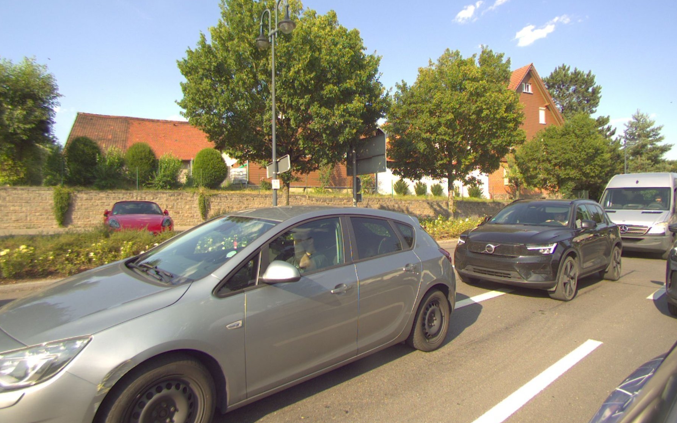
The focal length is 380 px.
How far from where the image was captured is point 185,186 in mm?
22284

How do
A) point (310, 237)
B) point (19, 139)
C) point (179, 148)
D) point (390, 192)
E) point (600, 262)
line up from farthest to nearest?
point (179, 148)
point (390, 192)
point (19, 139)
point (600, 262)
point (310, 237)

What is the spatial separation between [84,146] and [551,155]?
26.9 meters

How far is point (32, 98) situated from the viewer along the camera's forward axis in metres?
18.8

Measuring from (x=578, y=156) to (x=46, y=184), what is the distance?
98.3ft

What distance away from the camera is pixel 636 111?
43667 millimetres

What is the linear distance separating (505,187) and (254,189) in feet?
77.6

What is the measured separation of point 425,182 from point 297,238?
1167 inches

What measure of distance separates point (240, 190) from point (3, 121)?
11.6 metres

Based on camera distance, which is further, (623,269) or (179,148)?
(179,148)

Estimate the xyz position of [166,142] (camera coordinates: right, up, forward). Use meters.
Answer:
(-17.78, 6.81, 38.03)

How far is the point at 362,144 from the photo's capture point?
550 inches

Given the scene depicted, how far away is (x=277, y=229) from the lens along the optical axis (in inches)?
110

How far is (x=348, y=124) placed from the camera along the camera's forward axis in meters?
11.9

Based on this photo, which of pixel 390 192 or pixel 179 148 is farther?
pixel 179 148

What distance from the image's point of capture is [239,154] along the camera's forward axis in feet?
43.8

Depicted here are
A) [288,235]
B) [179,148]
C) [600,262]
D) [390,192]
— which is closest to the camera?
[288,235]

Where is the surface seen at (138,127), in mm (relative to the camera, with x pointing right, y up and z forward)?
(-21367, 8598, 39151)

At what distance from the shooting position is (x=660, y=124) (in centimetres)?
4195

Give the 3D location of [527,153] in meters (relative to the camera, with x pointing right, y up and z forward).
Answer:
(12.54, 3.74, 25.40)

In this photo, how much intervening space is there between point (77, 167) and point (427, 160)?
1801cm

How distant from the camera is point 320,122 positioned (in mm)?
11620

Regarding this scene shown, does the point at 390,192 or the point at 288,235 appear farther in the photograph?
the point at 390,192
